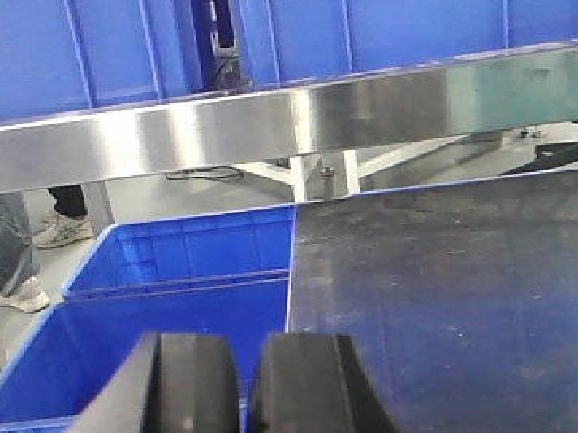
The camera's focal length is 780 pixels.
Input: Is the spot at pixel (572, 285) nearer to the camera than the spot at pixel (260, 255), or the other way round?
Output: Should be the spot at pixel (572, 285).
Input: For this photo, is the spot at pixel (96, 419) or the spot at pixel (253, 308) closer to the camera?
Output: The spot at pixel (96, 419).
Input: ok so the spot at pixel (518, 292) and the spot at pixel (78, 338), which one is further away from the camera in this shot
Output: That's the spot at pixel (78, 338).
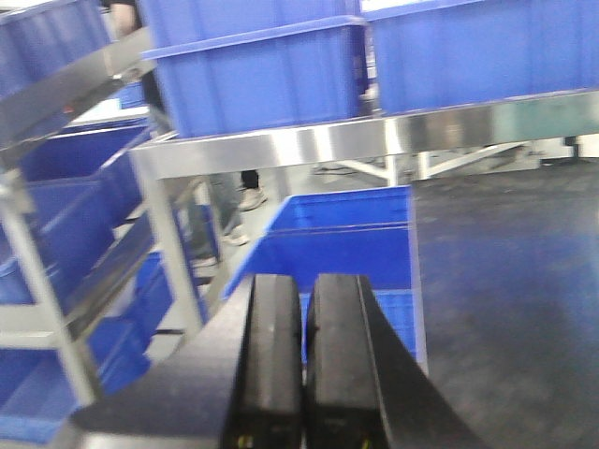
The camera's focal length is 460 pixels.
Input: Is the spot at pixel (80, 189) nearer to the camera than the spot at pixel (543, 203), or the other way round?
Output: Should be the spot at pixel (543, 203).
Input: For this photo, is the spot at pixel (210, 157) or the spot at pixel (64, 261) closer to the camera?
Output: The spot at pixel (210, 157).
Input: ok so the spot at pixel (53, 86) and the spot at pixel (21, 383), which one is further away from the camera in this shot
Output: That's the spot at pixel (21, 383).
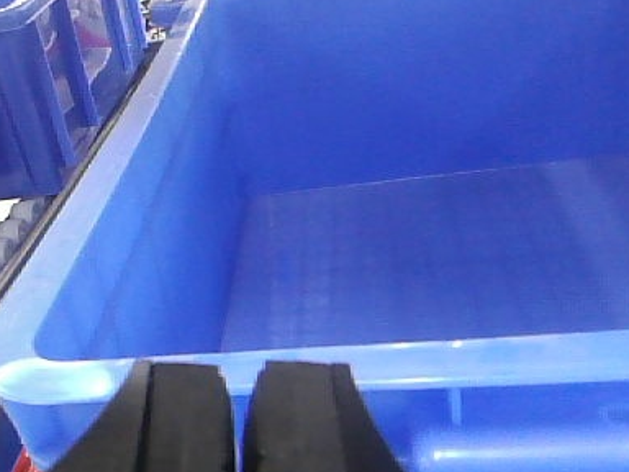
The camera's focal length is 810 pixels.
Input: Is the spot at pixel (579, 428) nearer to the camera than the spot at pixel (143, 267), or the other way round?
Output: Should be the spot at pixel (579, 428).
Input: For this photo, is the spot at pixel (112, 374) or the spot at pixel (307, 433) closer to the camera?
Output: The spot at pixel (307, 433).
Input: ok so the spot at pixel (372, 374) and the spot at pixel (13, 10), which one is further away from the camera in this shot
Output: That's the spot at pixel (13, 10).
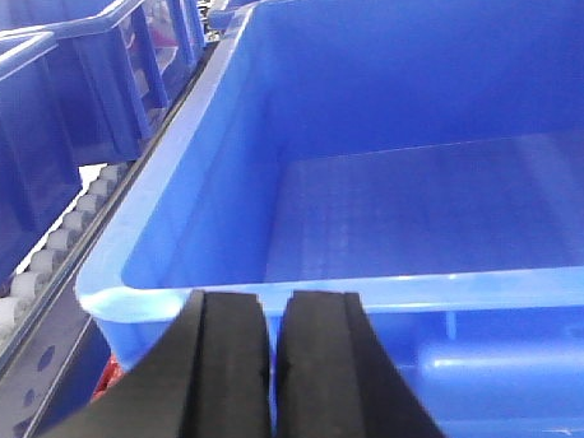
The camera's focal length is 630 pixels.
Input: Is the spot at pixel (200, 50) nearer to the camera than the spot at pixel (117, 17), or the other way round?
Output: Should be the spot at pixel (117, 17).
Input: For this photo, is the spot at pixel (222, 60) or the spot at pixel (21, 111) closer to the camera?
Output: The spot at pixel (222, 60).
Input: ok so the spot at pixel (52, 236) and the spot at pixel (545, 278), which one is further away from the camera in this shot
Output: That's the spot at pixel (52, 236).
